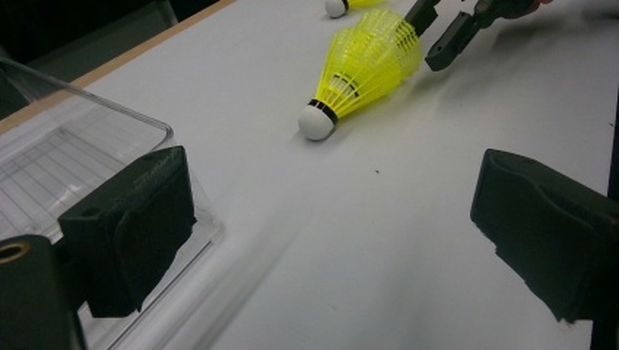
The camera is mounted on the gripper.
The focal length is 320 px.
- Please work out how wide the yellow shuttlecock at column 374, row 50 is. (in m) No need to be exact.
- I'd put it at 0.06 m.
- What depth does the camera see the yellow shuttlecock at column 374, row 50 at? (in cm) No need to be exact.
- That's 24 cm.
